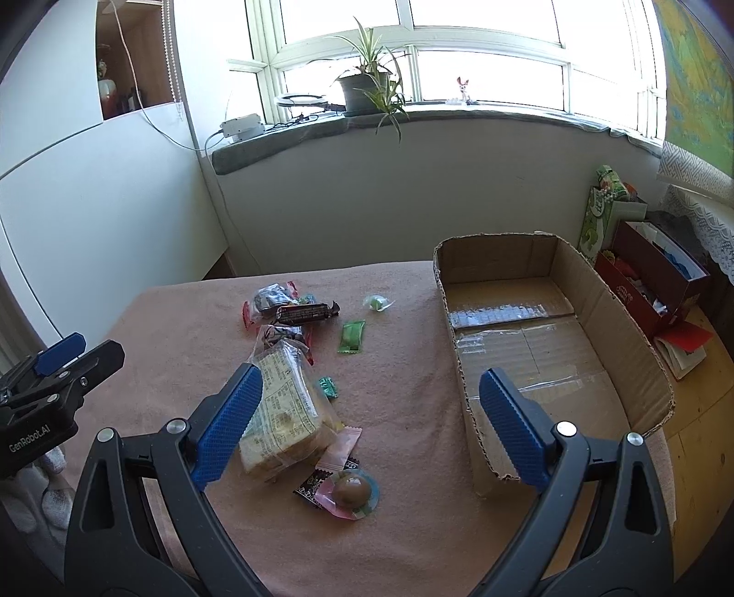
distance from camera to the cardboard box seen at (551, 330)?
around 25 centimetres

distance from camera to the spot at (454, 402)?
around 22 centimetres

distance from camera to the spot at (475, 495)?
around 15 centimetres

